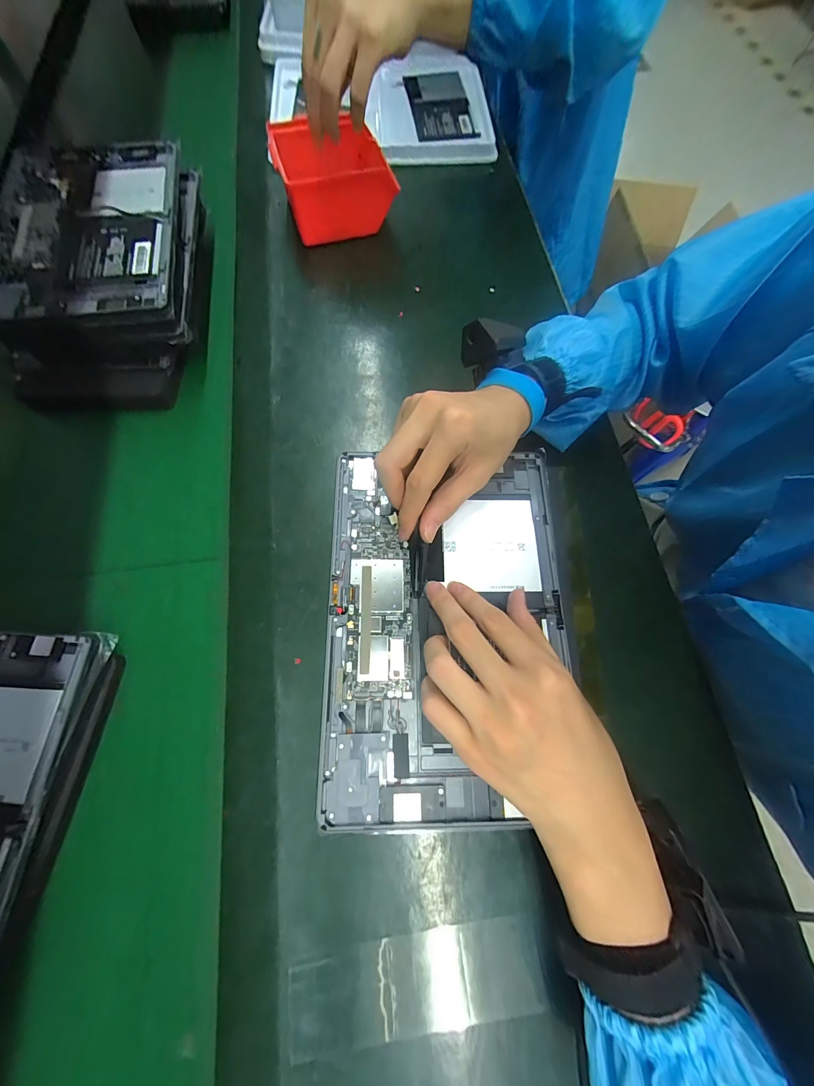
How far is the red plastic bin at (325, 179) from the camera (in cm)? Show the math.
Opposite edges: (303, 115), (350, 240)
True size ≈ 16.2 cm
Size in the image = √((350 − 303)² + (240 − 115)²) = 134 px
Focal length ≈ 350 px
Depth = focal length × true size / size in the image = 350 × 16.2 / 134 = 42.3 cm
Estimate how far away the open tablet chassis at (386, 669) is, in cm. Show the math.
Opposite edges: (515, 455), (492, 823)
True size ≈ 26.2 cm
Size in the image = √((515 − 492)² + (823 − 455)²) = 369 px
Depth = focal length × true size / size in the image = 350 × 26.2 / 369 = 24.9 cm
